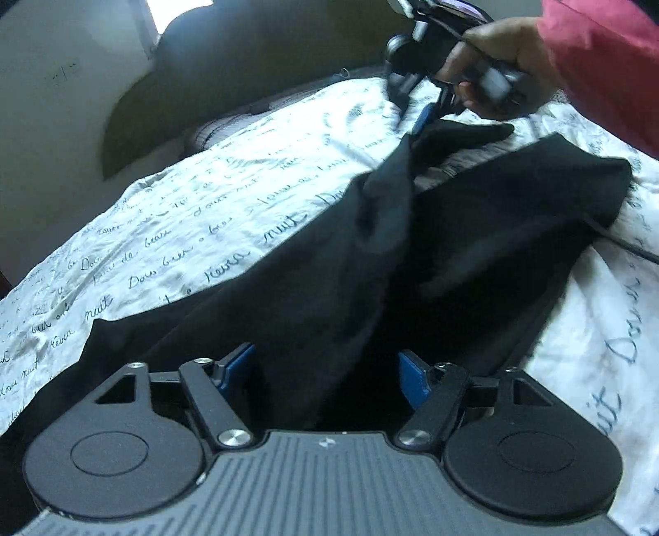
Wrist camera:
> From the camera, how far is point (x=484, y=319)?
The depth is 14.4 centimetres.
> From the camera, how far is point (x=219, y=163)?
The depth is 44.8 centimetres.
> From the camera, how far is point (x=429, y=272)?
The depth is 16.9 centimetres.
